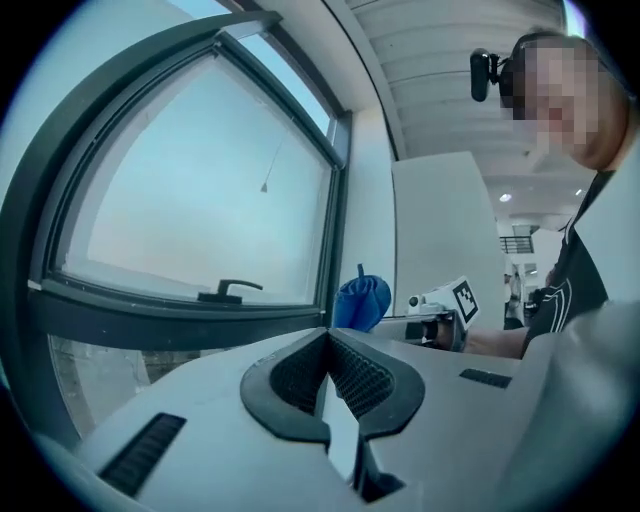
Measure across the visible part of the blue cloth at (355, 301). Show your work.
Actual span ≈ 5.2 cm
Edges: (338, 290), (381, 318)
Span in pixels = √((381 − 338)² + (318 − 290)²) = 51 px
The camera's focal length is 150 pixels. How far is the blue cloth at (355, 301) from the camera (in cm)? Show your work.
Depth = focal length × actual span ÷ span in pixels = 150 × 5.2 ÷ 51 = 15.3 cm
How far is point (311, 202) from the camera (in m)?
0.665
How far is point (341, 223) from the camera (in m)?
0.745
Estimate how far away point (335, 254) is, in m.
0.710
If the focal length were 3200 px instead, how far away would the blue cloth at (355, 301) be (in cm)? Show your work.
Depth = focal length × actual span ÷ span in pixels = 3200 × 5.2 ÷ 51 = 326.3 cm
